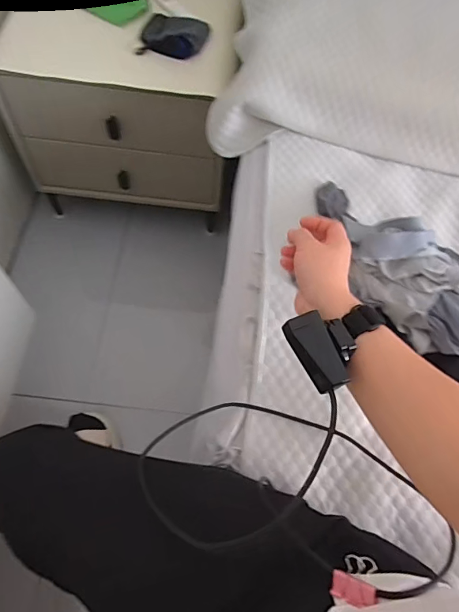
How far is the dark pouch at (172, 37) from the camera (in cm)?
87.0
